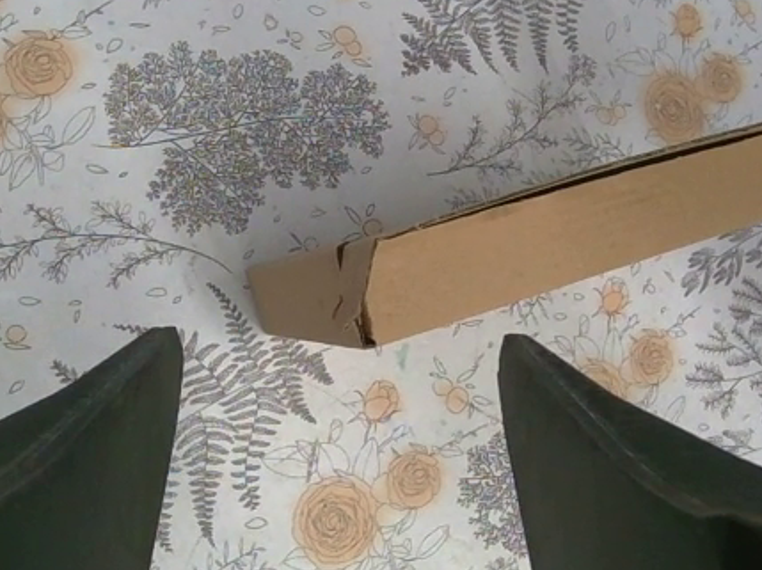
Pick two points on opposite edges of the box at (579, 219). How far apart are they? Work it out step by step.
Physical size ≈ 3.2 cm
Endpoints: (567, 178), (595, 273)
Size in pixels = √((595 − 567)² + (273 − 178)²) = 99 px
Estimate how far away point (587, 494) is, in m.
0.10
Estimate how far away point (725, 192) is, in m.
0.26
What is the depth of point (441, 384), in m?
0.37
